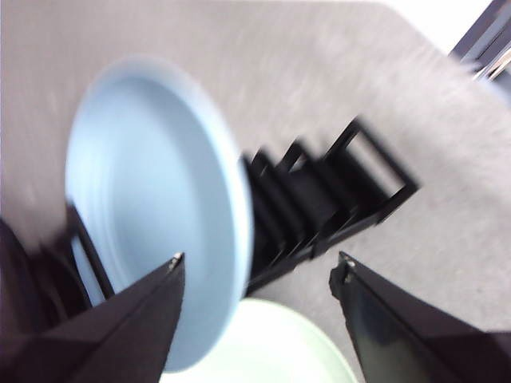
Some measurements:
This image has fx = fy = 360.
Measured from the fingertips, the rack near (335, 192) is 26.4 cm away.
The distance separating the blue plate near (152, 200) from the fingertips is 17.2 cm.
